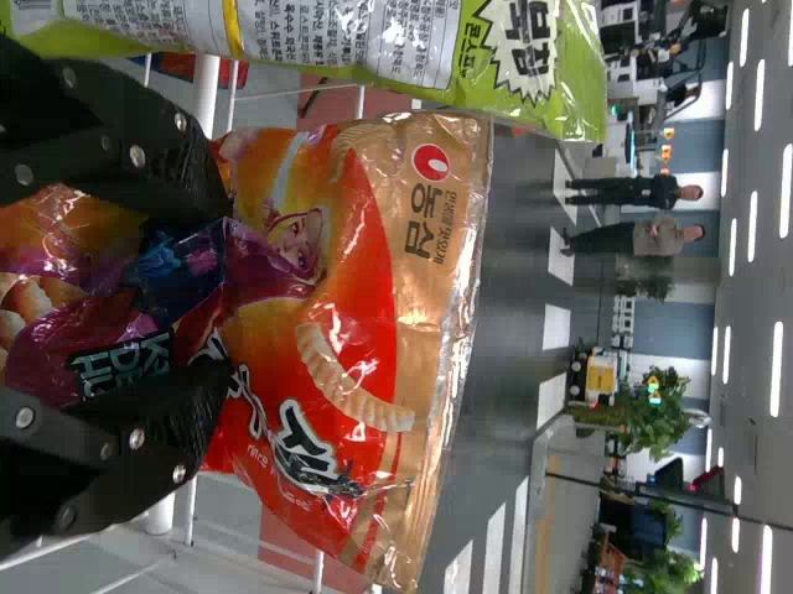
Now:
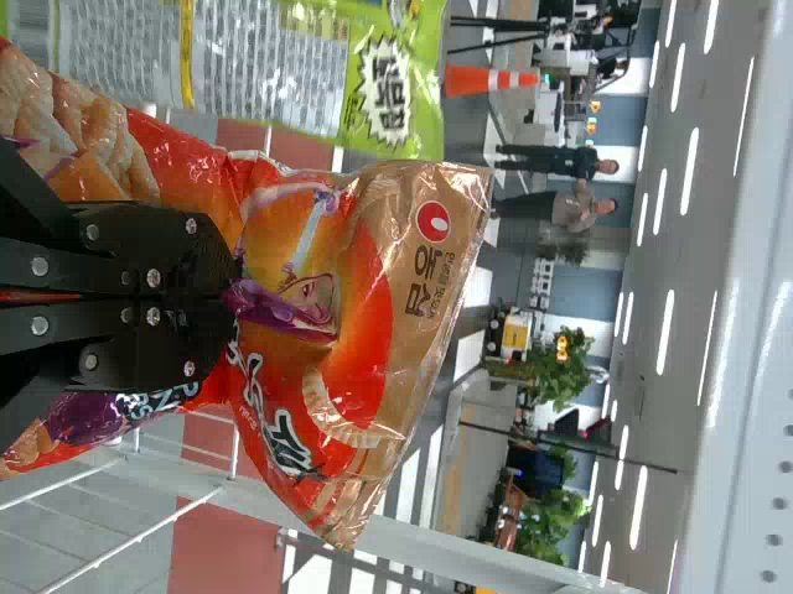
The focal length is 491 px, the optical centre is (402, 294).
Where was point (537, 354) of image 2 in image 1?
[625, 397]
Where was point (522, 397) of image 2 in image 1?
[611, 445]
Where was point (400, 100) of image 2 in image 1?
[544, 31]
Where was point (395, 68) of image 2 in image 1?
out of view
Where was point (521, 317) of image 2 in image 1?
[604, 357]
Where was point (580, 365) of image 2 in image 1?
[676, 408]
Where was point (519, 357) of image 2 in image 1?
[606, 400]
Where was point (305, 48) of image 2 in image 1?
out of view
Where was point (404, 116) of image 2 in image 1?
[549, 56]
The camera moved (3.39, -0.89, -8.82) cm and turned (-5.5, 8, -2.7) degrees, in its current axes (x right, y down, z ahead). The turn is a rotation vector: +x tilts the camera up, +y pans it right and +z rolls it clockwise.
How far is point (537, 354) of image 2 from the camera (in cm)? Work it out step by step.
Match in image 1: (625, 397)
Lens distortion: small
Without the rotation = (625, 397) rotated by (5.5, -8, 2.7) degrees = (540, 353)
Shift in x = 540 - 537 = 3 px, too small to triangulate
Depth by eye ~ 654.7 cm
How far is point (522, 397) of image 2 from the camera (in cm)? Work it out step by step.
Match in image 1: (611, 445)
Lens distortion: small
Without the rotation = (611, 445) rotated by (5.5, -8, 2.7) degrees = (524, 396)
Shift in x = 524 - 522 = 2 px, too small to triangulate
Depth by eye ~ 651.9 cm
